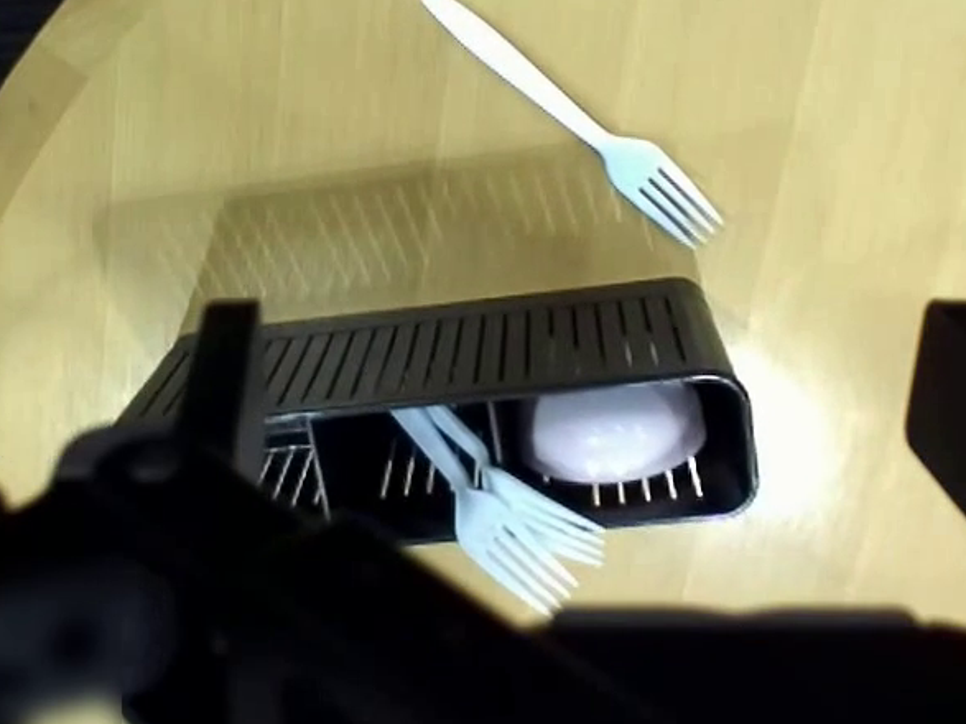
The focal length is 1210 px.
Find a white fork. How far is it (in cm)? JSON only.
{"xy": [650, 183], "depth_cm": 54.6}
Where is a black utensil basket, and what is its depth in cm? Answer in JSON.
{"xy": [483, 356], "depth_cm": 50.7}
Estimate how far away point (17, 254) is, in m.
0.585
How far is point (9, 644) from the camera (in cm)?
11.1
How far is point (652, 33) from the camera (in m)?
0.521
